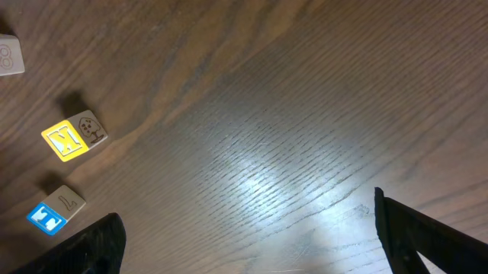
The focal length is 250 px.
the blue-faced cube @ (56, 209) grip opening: 3.0 centimetres.
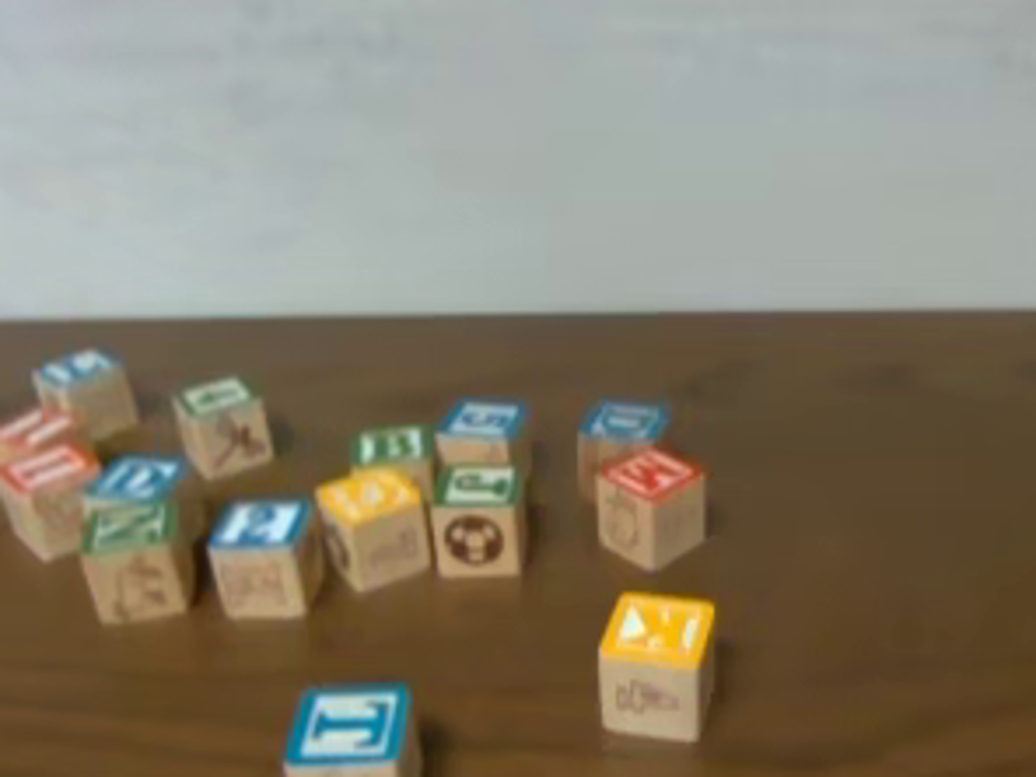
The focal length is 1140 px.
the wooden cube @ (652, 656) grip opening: 3.4 centimetres.
